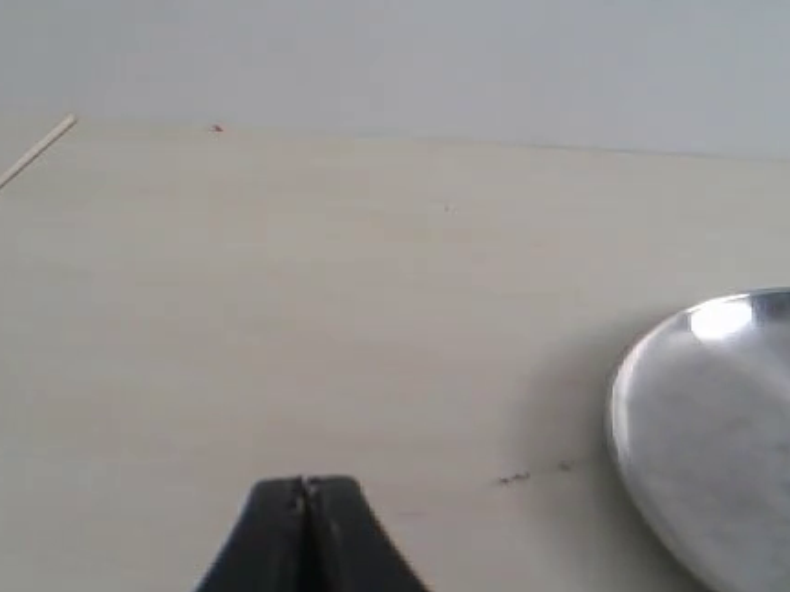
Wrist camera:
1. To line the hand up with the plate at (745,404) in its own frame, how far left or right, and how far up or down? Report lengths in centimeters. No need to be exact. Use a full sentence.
The sideways and vertical offset from the gripper's axis to the plate at (745,404) is 20 centimetres right and 11 centimetres down.
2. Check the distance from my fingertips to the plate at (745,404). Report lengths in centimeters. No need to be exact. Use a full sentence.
The Euclidean distance from the gripper fingertips to the plate is 35 centimetres.
